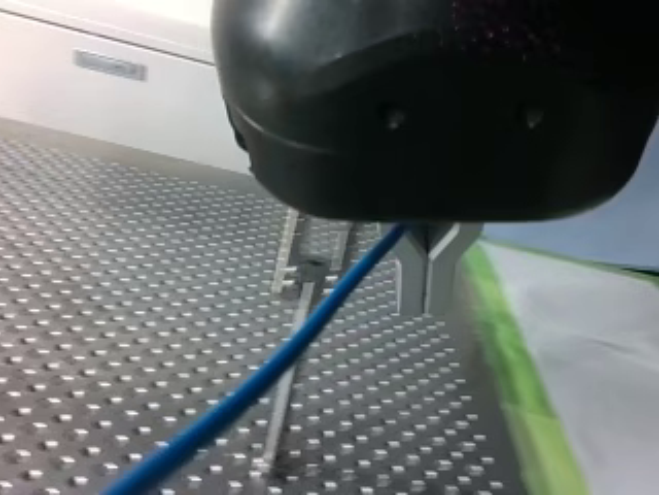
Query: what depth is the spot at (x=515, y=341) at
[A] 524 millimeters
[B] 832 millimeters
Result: A
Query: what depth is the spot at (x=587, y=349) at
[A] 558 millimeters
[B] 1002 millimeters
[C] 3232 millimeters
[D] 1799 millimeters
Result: A
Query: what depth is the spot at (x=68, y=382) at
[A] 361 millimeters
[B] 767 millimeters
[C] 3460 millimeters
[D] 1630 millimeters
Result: A
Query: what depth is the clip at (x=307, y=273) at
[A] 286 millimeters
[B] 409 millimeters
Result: A
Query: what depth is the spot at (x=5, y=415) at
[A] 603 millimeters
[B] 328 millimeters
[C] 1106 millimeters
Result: B
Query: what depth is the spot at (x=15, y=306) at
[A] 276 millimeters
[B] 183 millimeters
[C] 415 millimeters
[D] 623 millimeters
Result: C
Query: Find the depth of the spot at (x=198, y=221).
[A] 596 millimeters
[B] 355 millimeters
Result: A
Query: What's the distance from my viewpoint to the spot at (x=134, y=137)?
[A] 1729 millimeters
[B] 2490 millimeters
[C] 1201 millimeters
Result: C
